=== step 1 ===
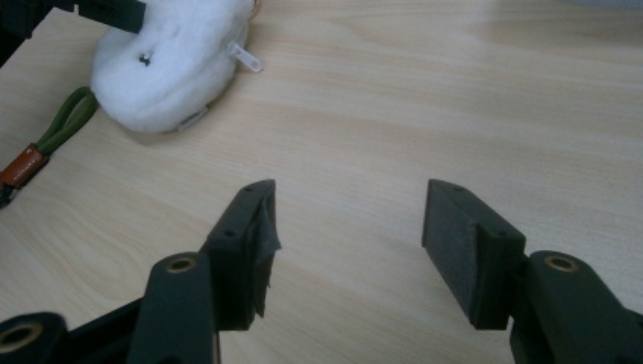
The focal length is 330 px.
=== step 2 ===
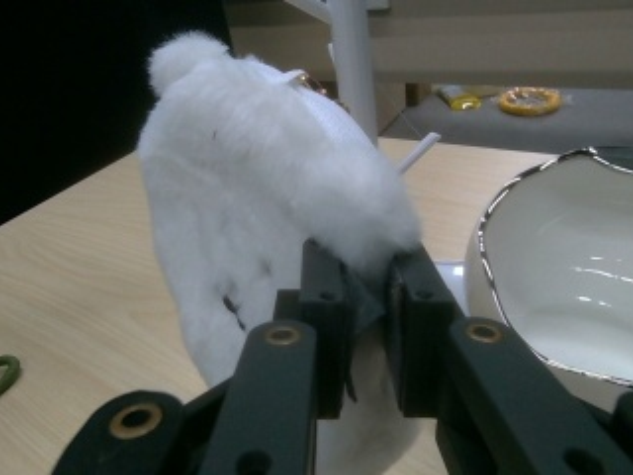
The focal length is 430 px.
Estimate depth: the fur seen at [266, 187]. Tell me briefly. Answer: It's about 10.3 cm away.
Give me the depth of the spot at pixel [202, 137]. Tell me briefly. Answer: Around 11.0 cm.
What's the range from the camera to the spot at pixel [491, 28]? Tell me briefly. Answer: Its depth is about 115.3 cm.
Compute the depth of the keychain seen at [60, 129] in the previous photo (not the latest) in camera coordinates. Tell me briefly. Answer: It's about 27.9 cm away.
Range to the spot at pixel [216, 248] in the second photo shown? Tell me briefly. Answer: 13.3 cm or so.
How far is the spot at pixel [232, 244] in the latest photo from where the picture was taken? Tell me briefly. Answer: It's about 12.7 cm away.
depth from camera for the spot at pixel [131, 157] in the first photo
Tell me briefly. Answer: It's roughly 23.3 cm from the lens.
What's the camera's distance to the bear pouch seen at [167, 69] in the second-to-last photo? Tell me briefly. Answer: Maybe 20.5 cm.
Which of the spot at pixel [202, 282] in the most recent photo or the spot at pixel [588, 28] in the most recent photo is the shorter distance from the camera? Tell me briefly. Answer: The spot at pixel [202, 282] in the most recent photo is nearer.
